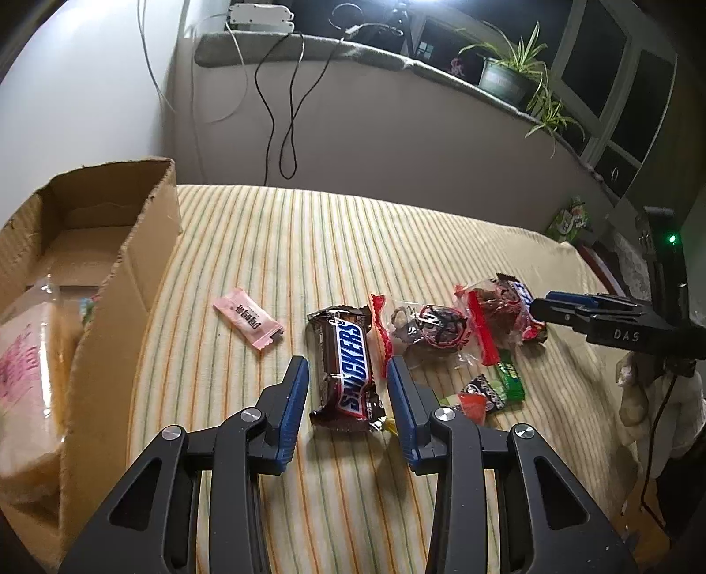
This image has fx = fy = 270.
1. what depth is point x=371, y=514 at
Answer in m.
Roughly 0.101 m from the viewpoint.
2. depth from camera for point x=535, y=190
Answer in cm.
Approximately 65.8 cm.
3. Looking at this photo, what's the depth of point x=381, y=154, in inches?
Its depth is about 21.4 in.
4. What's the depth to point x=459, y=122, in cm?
Point x=459, y=122 sits about 49.7 cm away.
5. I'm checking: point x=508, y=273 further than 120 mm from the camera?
Yes
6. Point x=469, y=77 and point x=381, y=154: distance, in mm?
Close to 919 mm.
